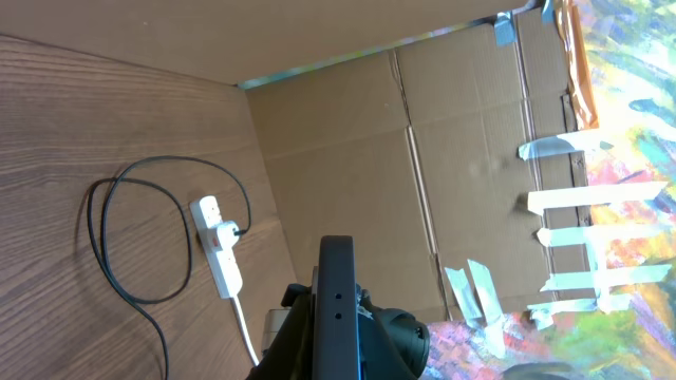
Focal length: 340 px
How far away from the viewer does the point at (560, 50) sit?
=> about 86.0 cm
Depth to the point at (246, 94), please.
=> about 100.3 cm
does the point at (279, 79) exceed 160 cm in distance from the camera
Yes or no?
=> no
